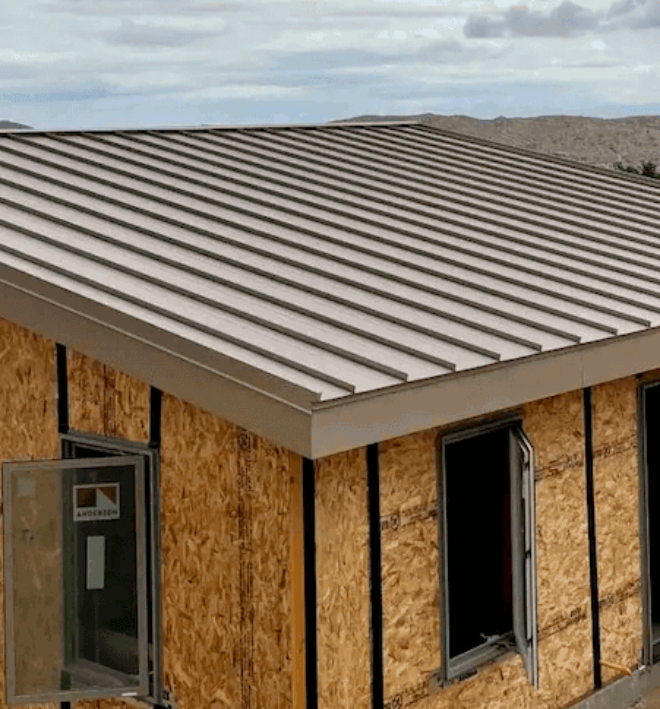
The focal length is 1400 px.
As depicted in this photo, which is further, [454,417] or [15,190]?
[15,190]

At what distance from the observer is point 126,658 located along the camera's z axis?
28.0ft

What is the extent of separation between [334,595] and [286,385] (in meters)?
1.44

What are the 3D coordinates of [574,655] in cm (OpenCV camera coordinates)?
(167, 206, 961)

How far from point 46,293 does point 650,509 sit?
5.48 m

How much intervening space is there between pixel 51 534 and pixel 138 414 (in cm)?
101

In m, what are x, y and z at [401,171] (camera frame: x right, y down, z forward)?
(0.70, -1.80, 13.71)

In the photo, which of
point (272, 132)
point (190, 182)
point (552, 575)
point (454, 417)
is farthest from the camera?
point (272, 132)

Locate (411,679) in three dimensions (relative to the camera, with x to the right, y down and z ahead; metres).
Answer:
(0.47, 1.88, 8.15)

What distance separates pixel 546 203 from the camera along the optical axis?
13.3m

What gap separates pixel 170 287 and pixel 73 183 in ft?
9.81

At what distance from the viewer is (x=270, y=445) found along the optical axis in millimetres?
7378

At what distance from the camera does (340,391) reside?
6795mm

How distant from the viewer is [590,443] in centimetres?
964

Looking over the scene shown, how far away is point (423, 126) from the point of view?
16.8 metres

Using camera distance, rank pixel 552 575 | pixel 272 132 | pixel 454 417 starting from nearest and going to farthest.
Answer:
1. pixel 454 417
2. pixel 552 575
3. pixel 272 132

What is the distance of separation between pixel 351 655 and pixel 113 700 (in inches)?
65.0

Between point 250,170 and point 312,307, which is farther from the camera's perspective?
point 250,170

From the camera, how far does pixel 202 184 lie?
1149 cm

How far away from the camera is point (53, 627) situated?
8.52 meters

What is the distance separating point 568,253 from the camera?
11122mm

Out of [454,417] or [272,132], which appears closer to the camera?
[454,417]

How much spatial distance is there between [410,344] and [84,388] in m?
2.00
